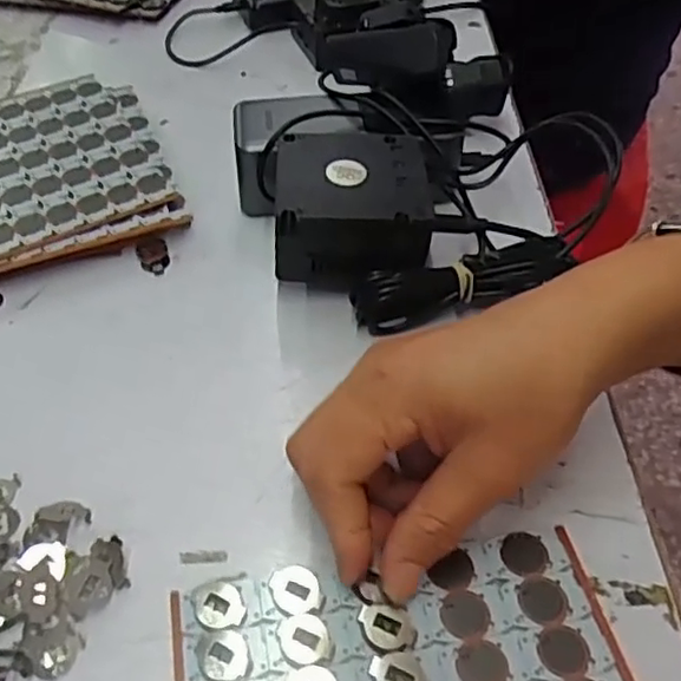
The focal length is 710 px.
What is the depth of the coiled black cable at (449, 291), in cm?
35.7
